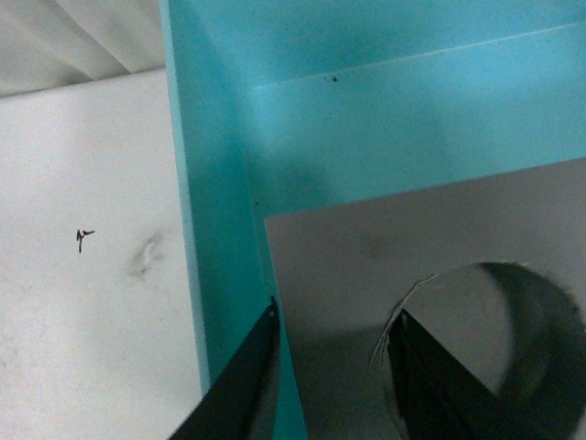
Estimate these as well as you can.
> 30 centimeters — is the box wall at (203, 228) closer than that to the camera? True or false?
True.
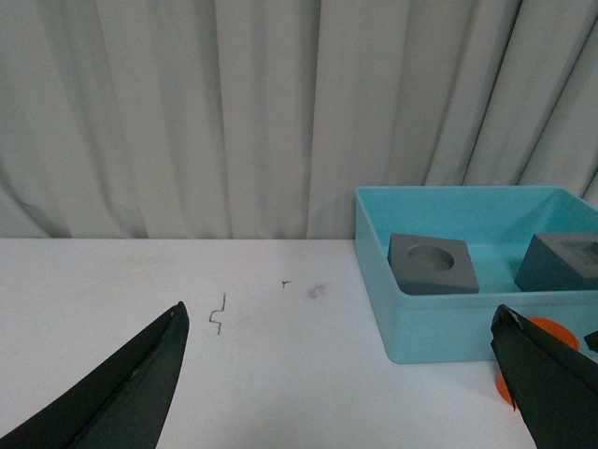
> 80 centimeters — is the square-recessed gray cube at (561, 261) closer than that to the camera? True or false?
True.
